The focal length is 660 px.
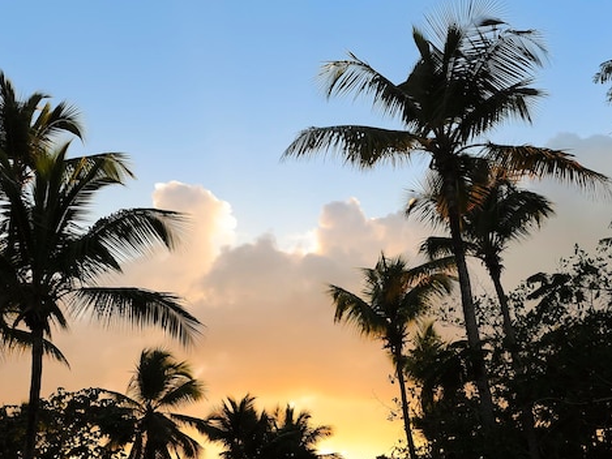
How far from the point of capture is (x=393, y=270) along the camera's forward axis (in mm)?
27606

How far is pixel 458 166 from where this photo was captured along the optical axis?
13.6 metres

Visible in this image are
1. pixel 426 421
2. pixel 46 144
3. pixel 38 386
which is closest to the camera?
pixel 38 386

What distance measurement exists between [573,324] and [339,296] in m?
13.0

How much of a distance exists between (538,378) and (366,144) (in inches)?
217

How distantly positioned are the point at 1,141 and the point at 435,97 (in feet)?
31.0

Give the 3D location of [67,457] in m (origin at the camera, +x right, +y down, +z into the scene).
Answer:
(-7.93, 7.57, 22.26)

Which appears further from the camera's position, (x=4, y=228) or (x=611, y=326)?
(x=611, y=326)

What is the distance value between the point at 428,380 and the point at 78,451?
45.3ft

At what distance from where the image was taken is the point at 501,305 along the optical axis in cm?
1672

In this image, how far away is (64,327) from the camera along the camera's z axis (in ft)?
40.4

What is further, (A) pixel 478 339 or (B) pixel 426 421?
(B) pixel 426 421

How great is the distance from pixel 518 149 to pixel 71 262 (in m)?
8.66

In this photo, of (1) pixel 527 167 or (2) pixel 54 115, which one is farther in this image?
(2) pixel 54 115

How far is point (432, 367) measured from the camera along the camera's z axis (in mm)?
14440

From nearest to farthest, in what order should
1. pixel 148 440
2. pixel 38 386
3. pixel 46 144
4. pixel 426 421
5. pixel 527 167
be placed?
pixel 38 386 → pixel 527 167 → pixel 46 144 → pixel 426 421 → pixel 148 440

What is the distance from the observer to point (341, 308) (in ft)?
84.2

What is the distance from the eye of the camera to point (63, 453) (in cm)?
2234

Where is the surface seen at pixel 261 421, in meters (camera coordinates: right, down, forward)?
(-2.07, 9.02, 31.17)

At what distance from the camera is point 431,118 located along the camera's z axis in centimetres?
1378

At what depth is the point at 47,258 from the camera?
1118 centimetres

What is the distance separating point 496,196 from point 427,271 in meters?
3.19

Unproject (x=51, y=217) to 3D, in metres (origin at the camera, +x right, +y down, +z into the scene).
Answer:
(-4.36, -0.21, 11.43)
